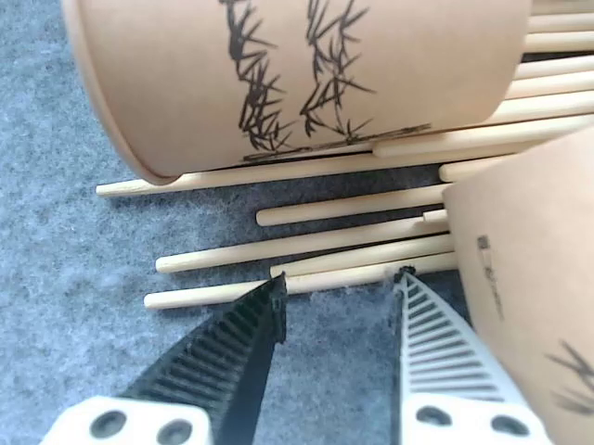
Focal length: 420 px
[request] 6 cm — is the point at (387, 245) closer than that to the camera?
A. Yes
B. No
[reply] B.
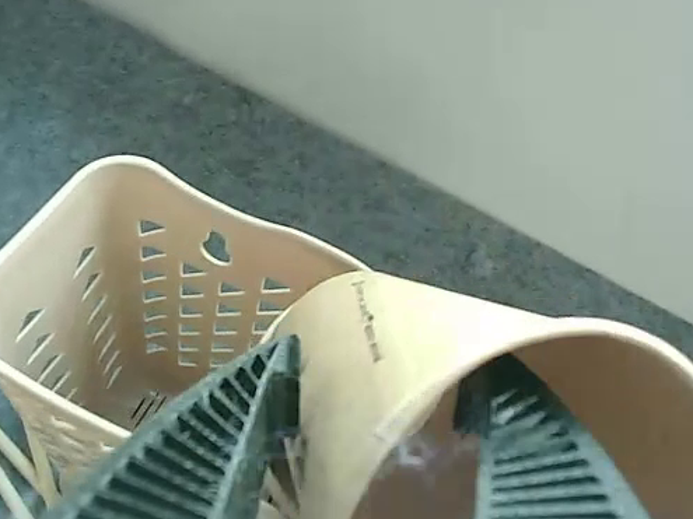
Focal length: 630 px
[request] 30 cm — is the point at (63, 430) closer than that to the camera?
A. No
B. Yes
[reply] B.
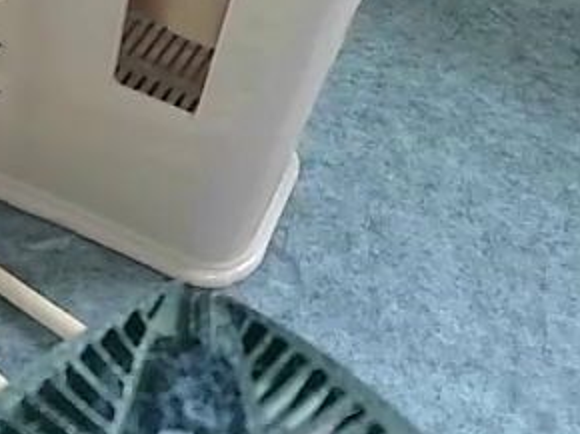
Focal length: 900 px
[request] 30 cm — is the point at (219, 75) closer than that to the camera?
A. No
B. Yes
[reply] B.
